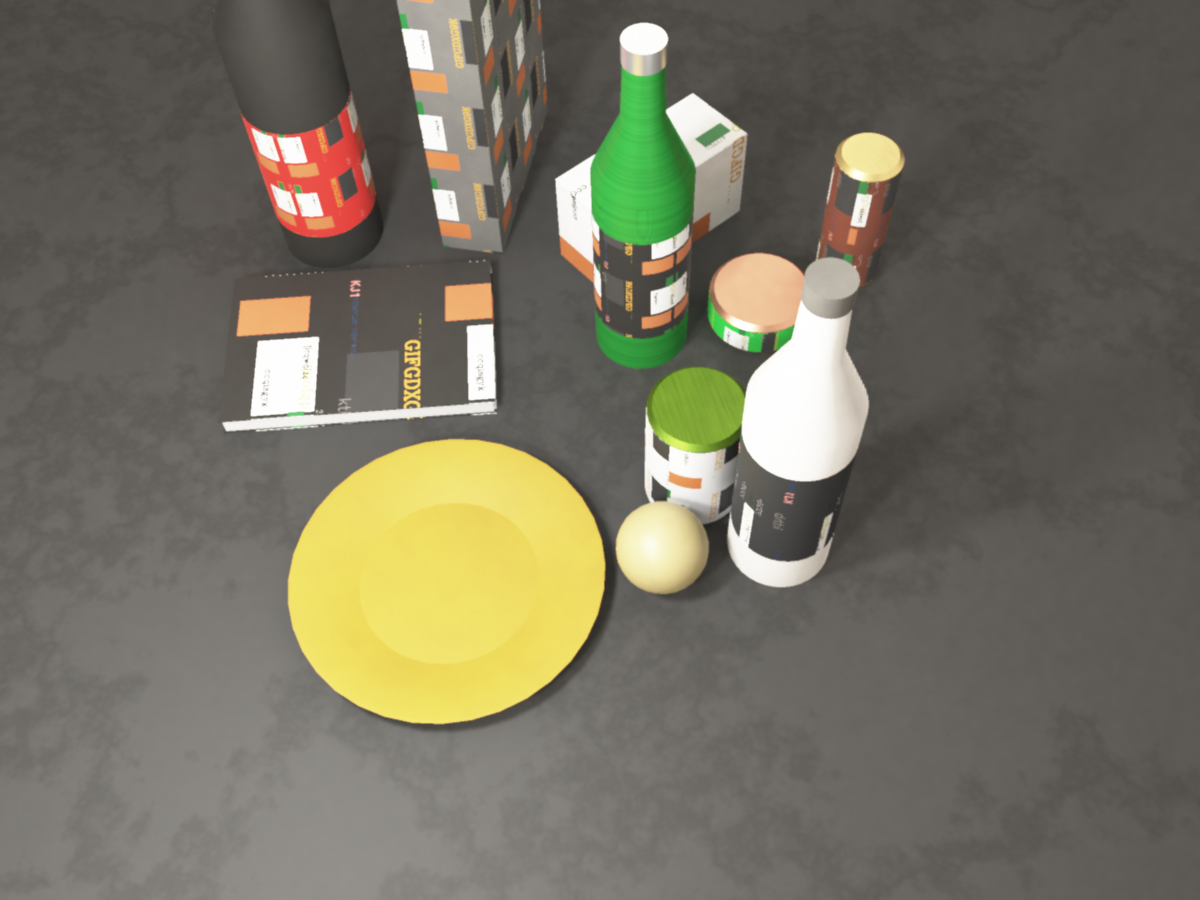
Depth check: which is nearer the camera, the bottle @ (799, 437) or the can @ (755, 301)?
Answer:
The bottle.
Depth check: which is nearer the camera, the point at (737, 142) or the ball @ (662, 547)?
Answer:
The ball @ (662, 547).
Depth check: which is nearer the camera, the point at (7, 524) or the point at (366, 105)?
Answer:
The point at (7, 524).
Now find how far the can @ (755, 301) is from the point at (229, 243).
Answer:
18.6 in.
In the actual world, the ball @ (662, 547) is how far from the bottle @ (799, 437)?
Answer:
6.0 in.
